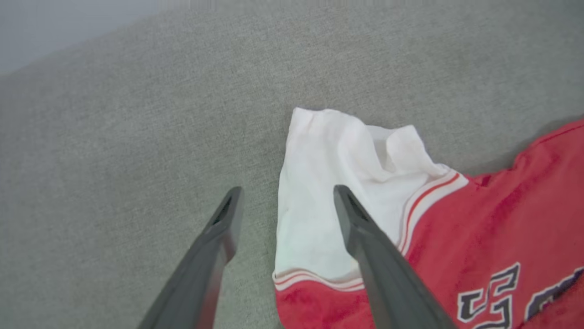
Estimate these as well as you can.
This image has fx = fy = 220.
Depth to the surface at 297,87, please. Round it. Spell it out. twenty-one centimetres
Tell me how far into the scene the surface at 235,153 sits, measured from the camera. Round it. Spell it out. nineteen centimetres
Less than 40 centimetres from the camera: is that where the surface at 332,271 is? yes
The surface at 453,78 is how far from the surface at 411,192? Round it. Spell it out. twelve centimetres
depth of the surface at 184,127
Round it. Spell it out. twenty centimetres
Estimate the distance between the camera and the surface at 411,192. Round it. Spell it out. eighteen centimetres
